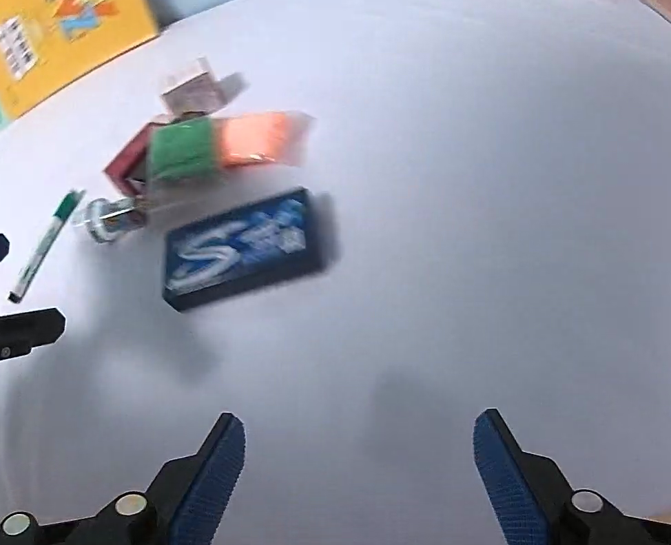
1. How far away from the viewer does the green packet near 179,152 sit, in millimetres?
267 millimetres
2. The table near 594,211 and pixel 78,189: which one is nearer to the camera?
the table near 594,211
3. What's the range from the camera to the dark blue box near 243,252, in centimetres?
21.9 centimetres
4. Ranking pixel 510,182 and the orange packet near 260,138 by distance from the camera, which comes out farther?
the orange packet near 260,138
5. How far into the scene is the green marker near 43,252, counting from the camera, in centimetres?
30.6 centimetres
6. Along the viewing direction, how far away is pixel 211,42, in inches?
17.6 inches
